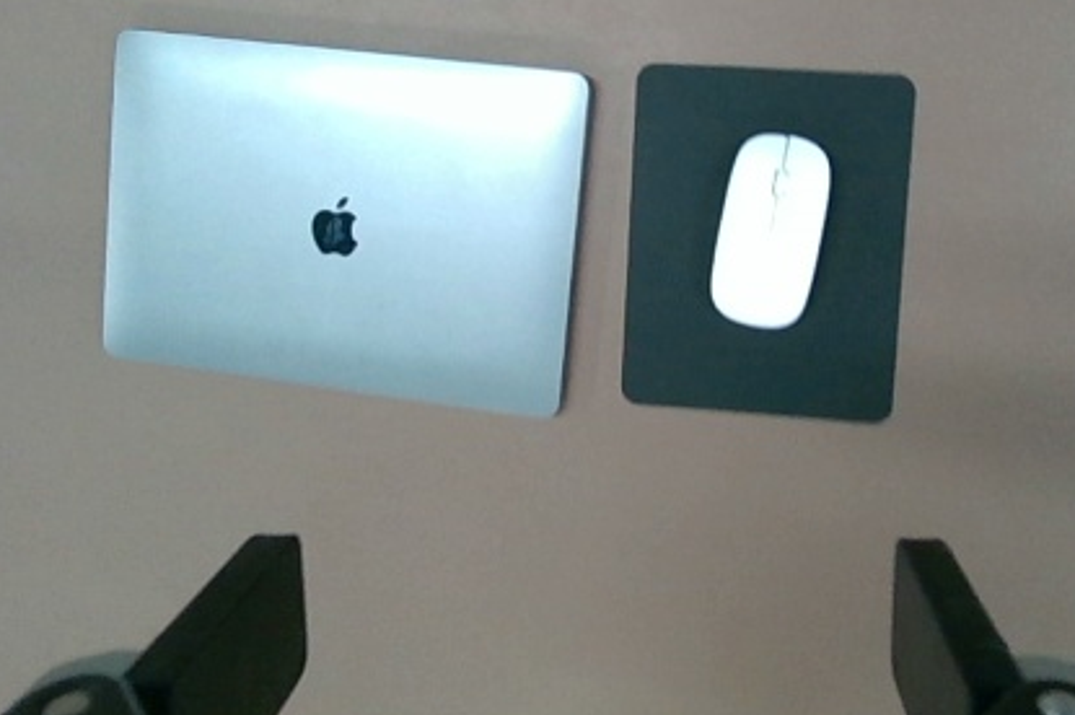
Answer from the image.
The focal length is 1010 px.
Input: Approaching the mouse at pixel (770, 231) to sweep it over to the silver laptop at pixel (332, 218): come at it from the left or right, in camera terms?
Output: right
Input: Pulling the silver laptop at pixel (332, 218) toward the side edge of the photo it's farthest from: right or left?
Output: right
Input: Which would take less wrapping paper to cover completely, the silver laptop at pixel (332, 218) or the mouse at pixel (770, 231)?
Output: the mouse
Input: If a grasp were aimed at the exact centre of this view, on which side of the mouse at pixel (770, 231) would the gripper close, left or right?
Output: left
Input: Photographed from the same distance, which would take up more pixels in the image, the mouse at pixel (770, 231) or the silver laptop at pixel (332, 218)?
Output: the silver laptop
